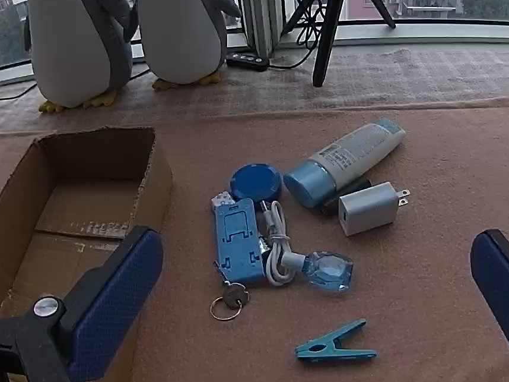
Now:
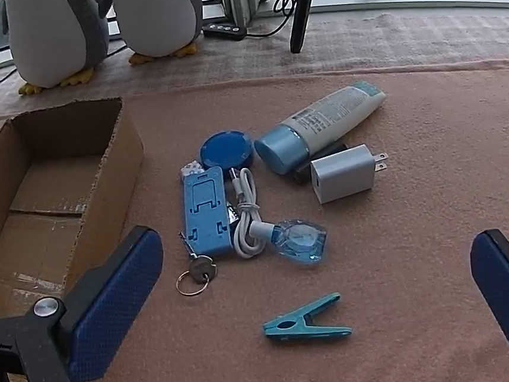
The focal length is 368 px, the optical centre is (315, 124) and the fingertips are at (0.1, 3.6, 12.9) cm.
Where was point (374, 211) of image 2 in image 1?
[396, 244]
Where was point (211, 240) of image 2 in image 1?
[244, 269]
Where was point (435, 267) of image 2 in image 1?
[451, 295]
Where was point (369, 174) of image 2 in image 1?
[392, 210]
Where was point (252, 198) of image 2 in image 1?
[282, 229]
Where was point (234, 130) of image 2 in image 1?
[261, 163]
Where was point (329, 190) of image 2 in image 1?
[355, 224]
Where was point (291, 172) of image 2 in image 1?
[319, 206]
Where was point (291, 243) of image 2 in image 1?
[321, 273]
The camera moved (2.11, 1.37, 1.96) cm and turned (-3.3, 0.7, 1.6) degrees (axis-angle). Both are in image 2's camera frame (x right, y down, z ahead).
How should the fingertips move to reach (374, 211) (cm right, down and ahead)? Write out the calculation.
Same point in image 1: (396, 244)
Lens distortion: too large to triangulate
Estimated depth ≈ 28.5 cm
Right of the camera ≈ 4.7 cm
Down from the camera ≈ 6.9 cm
From the fingertips = (right, down, depth) - fingertips = (4.7, 6.9, 28.5) - (0.1, 3.6, 12.9) = (4.6, 3.3, 15.6) cm
Between the fingers? no
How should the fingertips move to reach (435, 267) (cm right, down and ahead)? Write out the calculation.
Same point in image 1: (451, 295)
Lens distortion: too large to triangulate
Estimated depth ≈ 24.4 cm
Right of the camera ≈ 8.8 cm
Down from the camera ≈ 10.4 cm
From the fingertips = (right, down, depth) - fingertips = (8.8, 10.4, 24.4) - (0.1, 3.6, 12.9) = (8.7, 6.8, 11.5) cm
Between the fingers? no
